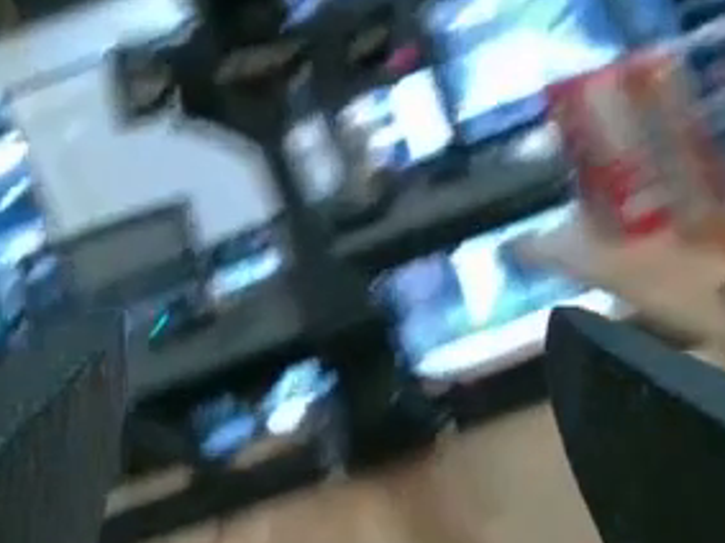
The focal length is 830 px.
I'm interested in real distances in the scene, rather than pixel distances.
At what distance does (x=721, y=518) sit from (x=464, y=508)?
595mm

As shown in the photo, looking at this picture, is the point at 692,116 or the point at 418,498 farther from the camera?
the point at 418,498

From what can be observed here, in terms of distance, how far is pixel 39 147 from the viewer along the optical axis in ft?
11.18

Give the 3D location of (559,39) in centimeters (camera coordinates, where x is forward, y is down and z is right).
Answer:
(370.0, -102.5, 85.8)

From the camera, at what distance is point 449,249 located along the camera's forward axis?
118.8cm

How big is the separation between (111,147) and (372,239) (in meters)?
2.54

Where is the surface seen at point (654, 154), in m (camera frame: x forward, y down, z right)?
(0.547, -0.075, 0.184)

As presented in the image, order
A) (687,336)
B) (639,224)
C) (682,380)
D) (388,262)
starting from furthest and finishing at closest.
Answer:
(388,262)
(639,224)
(687,336)
(682,380)

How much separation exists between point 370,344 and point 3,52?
3166 mm

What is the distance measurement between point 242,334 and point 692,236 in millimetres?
788

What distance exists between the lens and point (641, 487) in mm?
90

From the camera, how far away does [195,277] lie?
1843mm

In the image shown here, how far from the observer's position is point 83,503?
0.09 metres

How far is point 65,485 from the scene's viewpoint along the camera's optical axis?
0.08 metres

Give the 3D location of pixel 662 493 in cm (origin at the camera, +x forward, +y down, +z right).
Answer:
(8.6, 2.1, 2.9)

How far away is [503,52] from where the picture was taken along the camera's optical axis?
12.127ft

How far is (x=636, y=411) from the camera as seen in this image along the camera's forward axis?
8.9 centimetres

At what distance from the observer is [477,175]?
1375 millimetres

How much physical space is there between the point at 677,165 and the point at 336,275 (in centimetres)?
33.6

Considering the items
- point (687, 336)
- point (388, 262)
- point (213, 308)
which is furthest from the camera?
point (213, 308)

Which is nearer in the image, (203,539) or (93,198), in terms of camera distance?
(203,539)

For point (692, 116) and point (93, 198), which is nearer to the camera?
point (692, 116)

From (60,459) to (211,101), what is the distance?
0.44m
